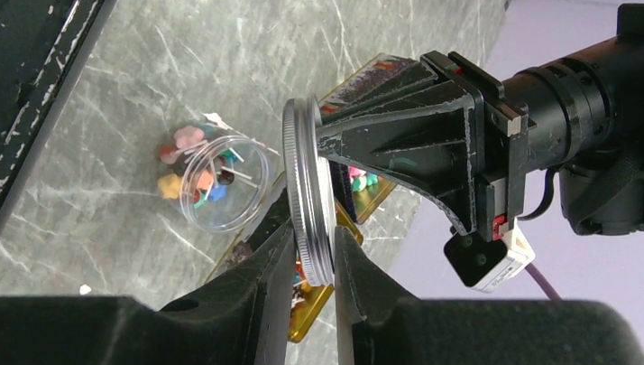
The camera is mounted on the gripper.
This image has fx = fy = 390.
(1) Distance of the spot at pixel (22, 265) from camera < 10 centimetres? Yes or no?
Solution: No.
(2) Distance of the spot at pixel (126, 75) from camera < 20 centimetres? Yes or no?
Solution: No.
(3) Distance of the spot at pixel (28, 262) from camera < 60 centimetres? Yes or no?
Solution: Yes.
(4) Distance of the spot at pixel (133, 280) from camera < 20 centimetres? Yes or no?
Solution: No.
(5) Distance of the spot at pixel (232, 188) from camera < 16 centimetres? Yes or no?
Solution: No.
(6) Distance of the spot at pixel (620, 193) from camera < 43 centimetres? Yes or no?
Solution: Yes.
